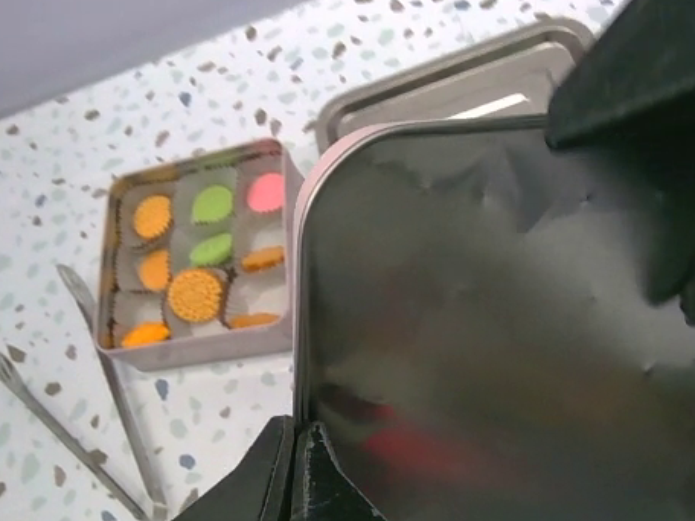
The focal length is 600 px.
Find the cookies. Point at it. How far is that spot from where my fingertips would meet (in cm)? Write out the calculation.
Where the fingertips would meet: pixel (297, 433), depth: about 14.8 cm
Cookies: pixel (195, 294), depth: about 52.2 cm
Forward = object depth - fingertip depth = 52.2 - 14.8 = 37.4 cm
Right of the fingertips: about -11.0 cm
Down from the fingertips: about -6.0 cm
Straight-line distance = sqrt(forward^2 + right^2 + down^2) = sqrt(37.4^2 + (-11.0)^2 + (-6.0)^2) = 39.4 cm
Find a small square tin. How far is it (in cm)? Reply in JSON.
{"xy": [278, 255], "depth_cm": 51.1}
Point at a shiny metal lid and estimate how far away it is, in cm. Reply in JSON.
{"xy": [518, 361], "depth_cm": 15.1}
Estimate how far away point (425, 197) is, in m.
0.126
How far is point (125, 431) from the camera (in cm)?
53.3
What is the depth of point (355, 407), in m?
0.147
